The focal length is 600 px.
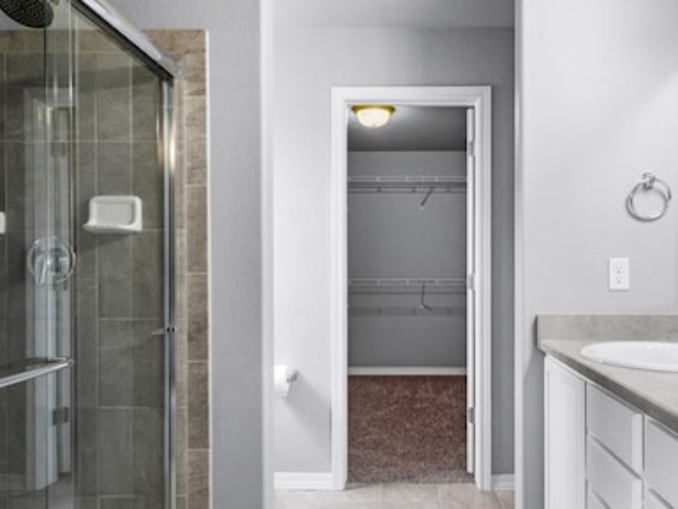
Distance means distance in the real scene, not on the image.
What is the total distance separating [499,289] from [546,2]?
4.67 feet

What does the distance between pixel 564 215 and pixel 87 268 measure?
158 centimetres

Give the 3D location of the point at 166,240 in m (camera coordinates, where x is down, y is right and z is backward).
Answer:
(-0.04, -0.56, -2.06)

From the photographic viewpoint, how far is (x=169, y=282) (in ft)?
6.82

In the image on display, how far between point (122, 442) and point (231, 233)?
731 millimetres

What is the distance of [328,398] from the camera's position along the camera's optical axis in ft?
10.3

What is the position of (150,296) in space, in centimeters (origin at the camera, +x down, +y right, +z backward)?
(14, -59, -199)

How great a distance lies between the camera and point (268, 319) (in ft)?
6.98

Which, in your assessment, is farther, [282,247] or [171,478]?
[282,247]

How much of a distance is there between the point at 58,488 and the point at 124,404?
292 mm

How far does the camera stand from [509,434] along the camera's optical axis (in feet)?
10.0

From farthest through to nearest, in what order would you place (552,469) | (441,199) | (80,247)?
(441,199)
(552,469)
(80,247)

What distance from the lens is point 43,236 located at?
1546 mm

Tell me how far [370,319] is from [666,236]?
4657mm

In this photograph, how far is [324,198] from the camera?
3.17 m

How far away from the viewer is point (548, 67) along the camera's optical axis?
2169 millimetres

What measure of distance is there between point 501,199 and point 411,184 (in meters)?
3.42

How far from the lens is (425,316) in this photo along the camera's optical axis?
6.57 metres

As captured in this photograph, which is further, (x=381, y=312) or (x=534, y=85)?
(x=381, y=312)

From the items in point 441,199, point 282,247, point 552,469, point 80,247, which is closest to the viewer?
point 80,247

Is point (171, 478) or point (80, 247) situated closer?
point (80, 247)

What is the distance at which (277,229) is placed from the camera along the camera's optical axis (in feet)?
10.4

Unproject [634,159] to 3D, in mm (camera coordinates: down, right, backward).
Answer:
(-352, 1091, -2135)
